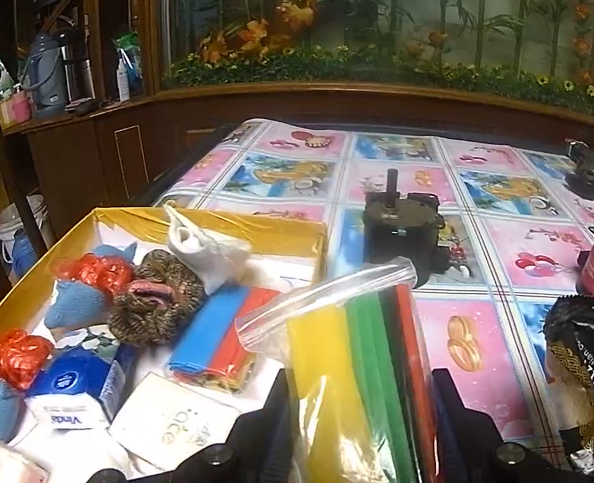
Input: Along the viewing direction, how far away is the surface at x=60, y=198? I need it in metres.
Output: 1.489 m
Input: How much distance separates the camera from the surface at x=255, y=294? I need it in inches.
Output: 10.5 in
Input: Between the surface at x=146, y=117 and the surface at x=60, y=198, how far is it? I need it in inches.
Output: 21.1 in
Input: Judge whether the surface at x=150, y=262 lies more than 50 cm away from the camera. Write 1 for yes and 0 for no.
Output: 0
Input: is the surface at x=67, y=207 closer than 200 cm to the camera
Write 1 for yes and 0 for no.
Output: 1
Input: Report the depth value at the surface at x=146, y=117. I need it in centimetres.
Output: 140.5 cm
